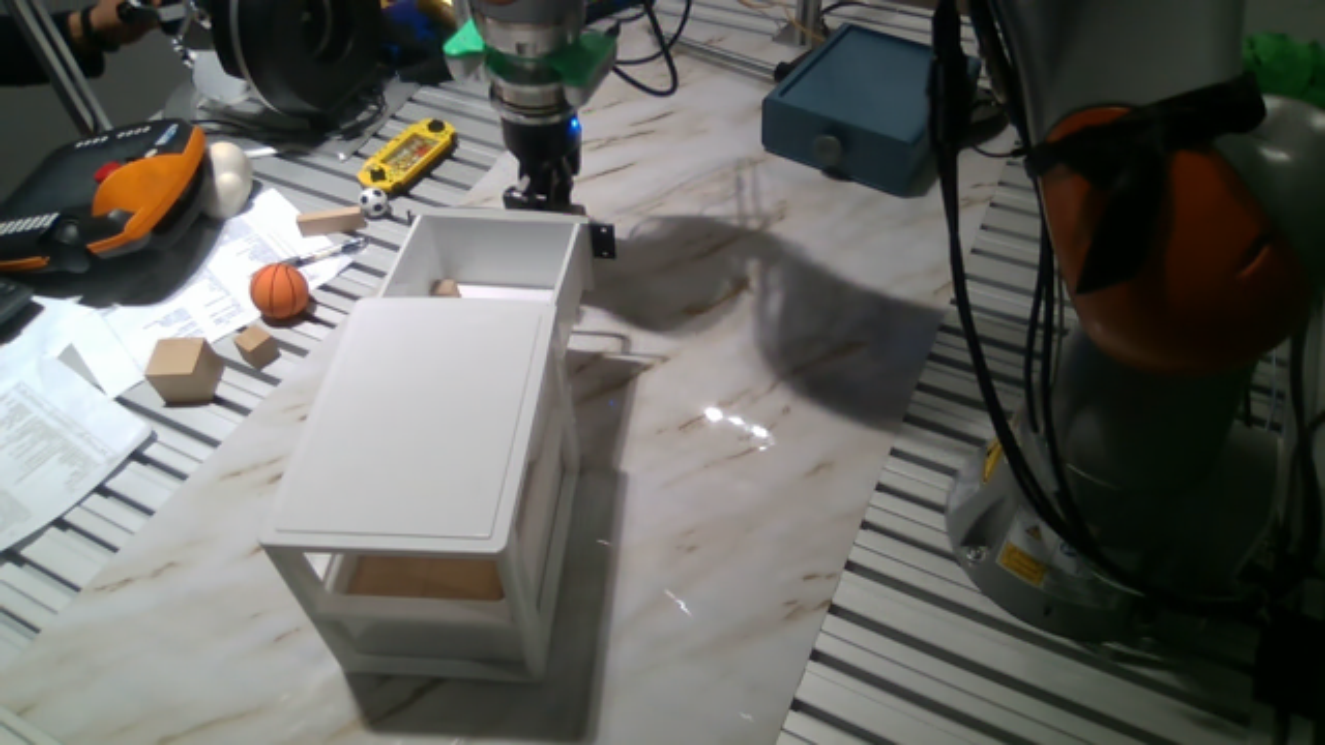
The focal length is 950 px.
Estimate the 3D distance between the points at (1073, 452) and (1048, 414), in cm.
3.3
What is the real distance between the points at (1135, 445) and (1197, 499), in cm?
5.7
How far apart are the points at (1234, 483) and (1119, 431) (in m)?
0.087
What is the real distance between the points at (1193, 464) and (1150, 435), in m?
0.033
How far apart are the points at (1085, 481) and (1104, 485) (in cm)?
1.2
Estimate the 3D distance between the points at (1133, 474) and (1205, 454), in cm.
4.8
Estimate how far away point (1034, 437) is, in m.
0.698
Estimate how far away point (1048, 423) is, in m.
0.686
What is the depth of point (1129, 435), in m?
0.652
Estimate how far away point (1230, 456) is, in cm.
64.4
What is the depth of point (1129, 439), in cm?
65.2
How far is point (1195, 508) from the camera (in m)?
0.655
